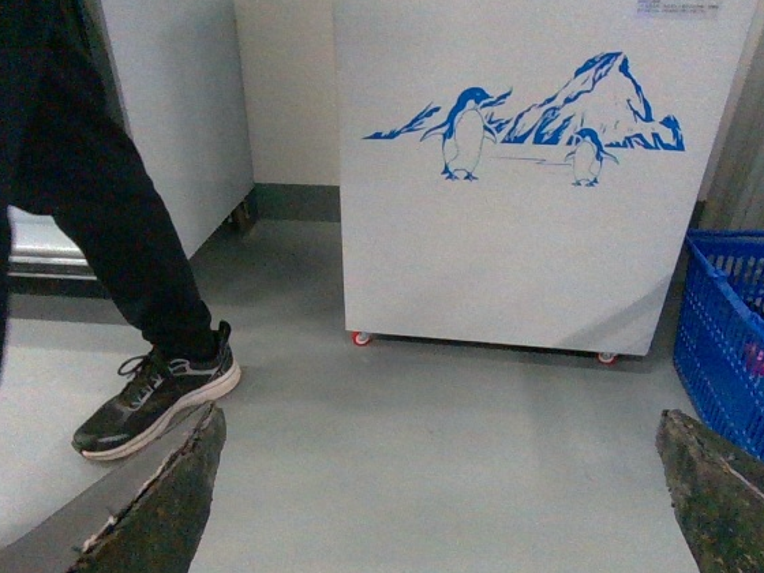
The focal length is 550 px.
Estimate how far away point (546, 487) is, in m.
0.763
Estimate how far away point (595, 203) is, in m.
0.791
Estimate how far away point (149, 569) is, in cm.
7.6
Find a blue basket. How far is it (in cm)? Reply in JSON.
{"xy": [751, 354], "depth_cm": 74.0}
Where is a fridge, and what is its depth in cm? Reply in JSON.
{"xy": [530, 119], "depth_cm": 74.2}
